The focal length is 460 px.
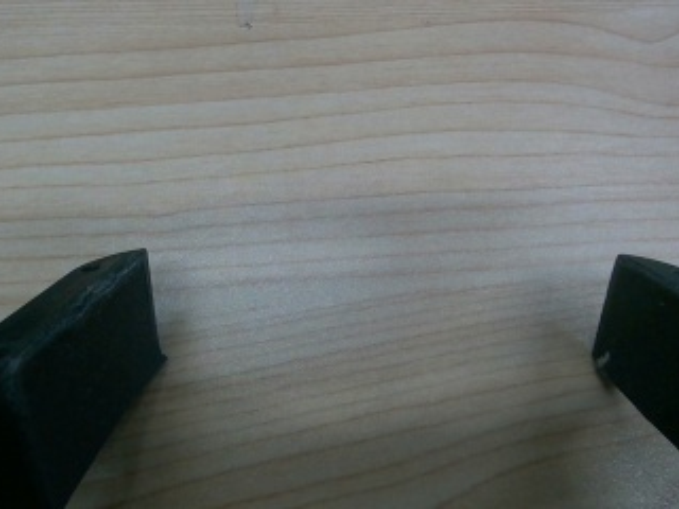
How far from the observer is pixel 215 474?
0.087 meters

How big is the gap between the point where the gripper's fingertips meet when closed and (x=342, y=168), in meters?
0.030

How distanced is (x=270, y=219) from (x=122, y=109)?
55 mm

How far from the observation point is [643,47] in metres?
0.137

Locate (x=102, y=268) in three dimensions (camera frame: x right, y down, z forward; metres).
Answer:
(-0.039, 0.002, 0.075)

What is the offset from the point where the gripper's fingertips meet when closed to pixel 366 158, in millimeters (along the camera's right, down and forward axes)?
(-1, -32, 5)

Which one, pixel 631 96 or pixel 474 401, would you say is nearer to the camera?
pixel 474 401

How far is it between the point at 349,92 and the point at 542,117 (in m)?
0.053

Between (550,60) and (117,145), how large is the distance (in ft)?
0.404

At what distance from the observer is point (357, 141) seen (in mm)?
120

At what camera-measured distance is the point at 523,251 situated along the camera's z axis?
0.108 metres

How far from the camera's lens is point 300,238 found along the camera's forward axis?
10.8 centimetres

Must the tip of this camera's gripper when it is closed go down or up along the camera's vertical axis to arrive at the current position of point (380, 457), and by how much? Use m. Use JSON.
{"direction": "down", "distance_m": 0.031}

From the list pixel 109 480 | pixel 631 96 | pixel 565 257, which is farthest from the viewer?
pixel 631 96

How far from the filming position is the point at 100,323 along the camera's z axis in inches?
2.68

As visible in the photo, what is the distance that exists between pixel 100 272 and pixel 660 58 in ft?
0.519

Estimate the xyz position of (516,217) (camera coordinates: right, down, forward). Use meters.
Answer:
(0.043, -0.009, 0.111)

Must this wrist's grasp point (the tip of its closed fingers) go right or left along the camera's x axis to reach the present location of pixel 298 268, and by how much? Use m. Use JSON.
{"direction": "left", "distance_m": 0.017}

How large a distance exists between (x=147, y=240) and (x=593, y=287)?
10.3 cm

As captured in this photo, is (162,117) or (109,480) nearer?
(109,480)

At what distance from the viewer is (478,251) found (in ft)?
0.353

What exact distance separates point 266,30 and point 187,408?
108 millimetres

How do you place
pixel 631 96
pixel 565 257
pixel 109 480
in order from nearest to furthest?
1. pixel 109 480
2. pixel 565 257
3. pixel 631 96

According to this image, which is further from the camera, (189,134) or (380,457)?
(189,134)

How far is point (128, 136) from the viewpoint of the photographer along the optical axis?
0.120m

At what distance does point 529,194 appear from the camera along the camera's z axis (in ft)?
0.375

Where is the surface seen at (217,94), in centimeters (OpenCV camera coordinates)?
(-3.4, -4.4, 12.7)
